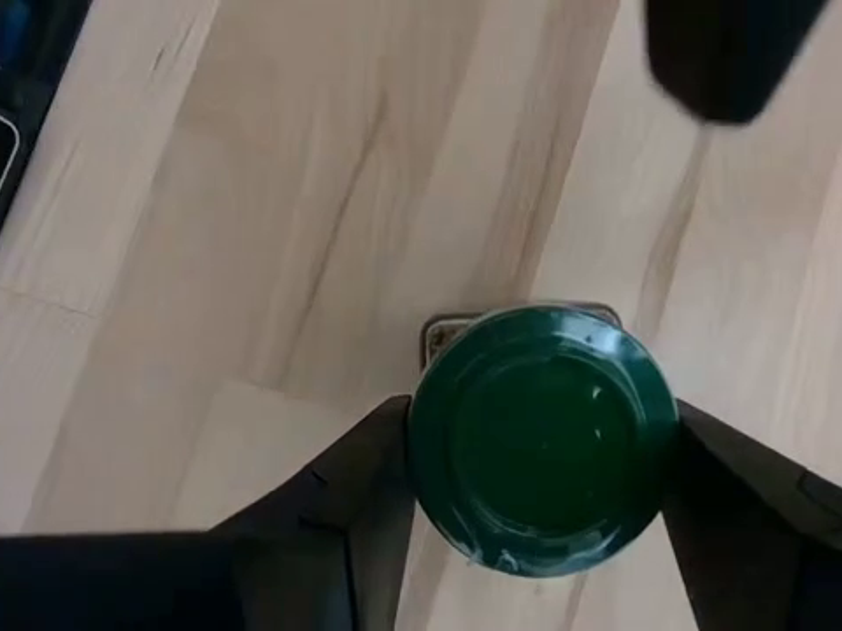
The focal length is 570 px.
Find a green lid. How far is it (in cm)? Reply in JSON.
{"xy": [541, 430], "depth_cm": 8.8}
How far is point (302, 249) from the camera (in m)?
0.198
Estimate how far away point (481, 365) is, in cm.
8.9
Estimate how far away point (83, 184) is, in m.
0.196
